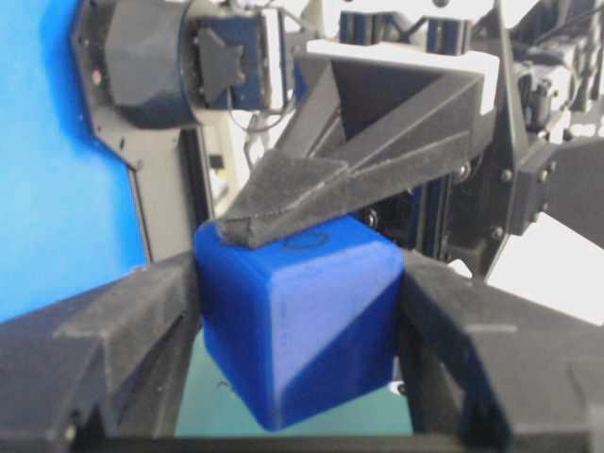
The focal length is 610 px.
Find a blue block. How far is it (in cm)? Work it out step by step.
Pixel: (293, 322)
Edge pixels: (298, 233), (306, 418)
Size in pixels = √((306 − 298)² + (418 − 233)²) = 185 px
True size ≈ 4.0 cm
Distance from the camera = focal length × true size ÷ size in pixels = 610 × 4.0 ÷ 185 = 13.2 cm
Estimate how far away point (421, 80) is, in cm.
17.9
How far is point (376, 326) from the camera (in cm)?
13.2
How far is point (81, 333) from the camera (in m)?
0.092
